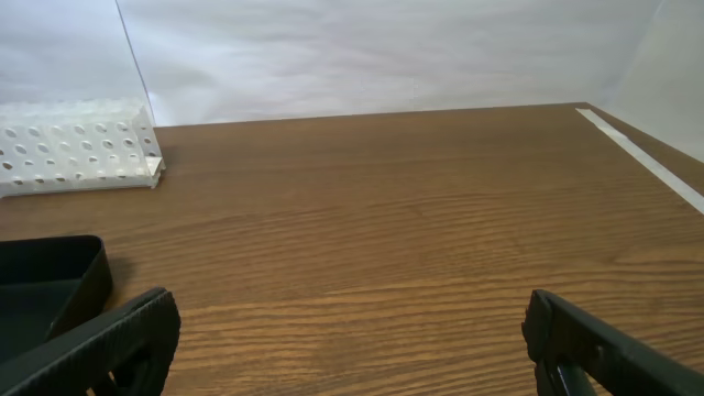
[INFO] the black tray located at (55, 271) distance along gripper axis: 17 centimeters
[INFO] the black tray located at (55, 271) L/R of the fingertips: left
[INFO] the perforated white rack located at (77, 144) left-right relation to gripper: left
